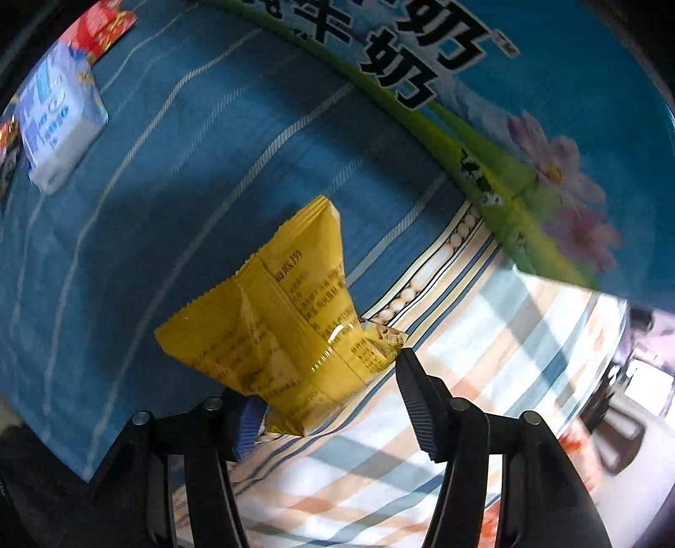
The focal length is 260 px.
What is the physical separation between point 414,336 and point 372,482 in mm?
122

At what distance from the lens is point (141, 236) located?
0.111 m

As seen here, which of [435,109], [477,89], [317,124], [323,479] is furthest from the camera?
[323,479]

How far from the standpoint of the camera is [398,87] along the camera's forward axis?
3.49 inches

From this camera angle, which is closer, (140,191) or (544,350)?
(140,191)

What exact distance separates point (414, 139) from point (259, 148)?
0.264 ft

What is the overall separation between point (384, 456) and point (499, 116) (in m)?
0.200

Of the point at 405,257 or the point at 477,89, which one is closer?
the point at 477,89

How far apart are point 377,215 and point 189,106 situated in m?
0.121

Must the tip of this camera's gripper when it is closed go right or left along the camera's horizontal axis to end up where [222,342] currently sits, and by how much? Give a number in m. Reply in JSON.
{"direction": "left", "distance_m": 0.043}

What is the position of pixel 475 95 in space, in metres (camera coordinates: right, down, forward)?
(0.050, -0.069, 0.065)

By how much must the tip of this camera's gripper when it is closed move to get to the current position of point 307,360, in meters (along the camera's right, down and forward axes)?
(-0.012, -0.009, -0.038)

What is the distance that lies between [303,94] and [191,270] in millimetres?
109

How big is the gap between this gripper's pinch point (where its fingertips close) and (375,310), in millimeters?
31

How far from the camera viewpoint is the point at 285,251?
0.087 m

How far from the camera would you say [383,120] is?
115 mm

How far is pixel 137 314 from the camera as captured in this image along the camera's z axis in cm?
11.8

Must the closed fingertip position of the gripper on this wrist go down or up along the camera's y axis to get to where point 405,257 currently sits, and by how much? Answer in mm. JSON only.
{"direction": "up", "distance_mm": 51}

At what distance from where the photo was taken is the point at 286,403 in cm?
9.4

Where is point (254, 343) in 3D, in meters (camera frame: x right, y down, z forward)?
(-0.030, 0.021, 0.090)

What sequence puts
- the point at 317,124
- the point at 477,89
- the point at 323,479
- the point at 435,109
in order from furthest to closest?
the point at 323,479 → the point at 317,124 → the point at 435,109 → the point at 477,89

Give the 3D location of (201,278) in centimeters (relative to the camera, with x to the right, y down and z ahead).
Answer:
(-6.9, -0.4, 12.0)

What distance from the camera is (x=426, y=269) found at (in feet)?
0.439

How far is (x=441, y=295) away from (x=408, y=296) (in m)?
0.021

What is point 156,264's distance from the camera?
11.5 centimetres

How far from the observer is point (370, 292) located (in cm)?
13.2

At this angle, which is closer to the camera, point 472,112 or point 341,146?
point 472,112
